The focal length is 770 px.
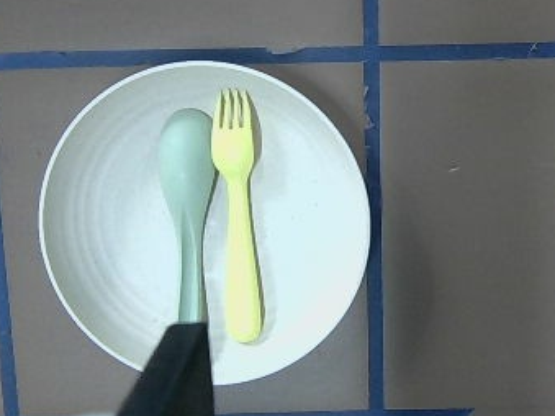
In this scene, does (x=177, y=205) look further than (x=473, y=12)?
Yes

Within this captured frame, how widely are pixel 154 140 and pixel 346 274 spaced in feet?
0.476

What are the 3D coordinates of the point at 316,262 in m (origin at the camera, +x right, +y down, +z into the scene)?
(0.025, 0.035, 0.490)

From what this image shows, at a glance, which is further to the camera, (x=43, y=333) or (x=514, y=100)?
(x=43, y=333)

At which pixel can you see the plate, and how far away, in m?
(107, 243), 0.501 m

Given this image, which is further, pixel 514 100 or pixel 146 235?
pixel 146 235

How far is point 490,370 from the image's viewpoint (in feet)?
1.616

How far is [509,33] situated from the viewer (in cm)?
44.8

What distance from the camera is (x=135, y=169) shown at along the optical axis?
0.494m

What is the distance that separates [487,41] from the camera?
17.73 inches

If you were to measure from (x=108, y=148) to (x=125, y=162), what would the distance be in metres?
0.014

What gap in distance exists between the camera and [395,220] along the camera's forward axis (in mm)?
482

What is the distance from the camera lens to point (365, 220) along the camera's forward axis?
0.464 meters

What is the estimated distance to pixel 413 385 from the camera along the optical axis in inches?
19.74

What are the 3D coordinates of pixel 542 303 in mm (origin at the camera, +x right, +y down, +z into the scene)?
(169, 62, 479)

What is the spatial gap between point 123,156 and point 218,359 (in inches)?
5.52

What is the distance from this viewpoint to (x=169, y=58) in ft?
1.572

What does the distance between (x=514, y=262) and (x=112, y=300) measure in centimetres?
25.5
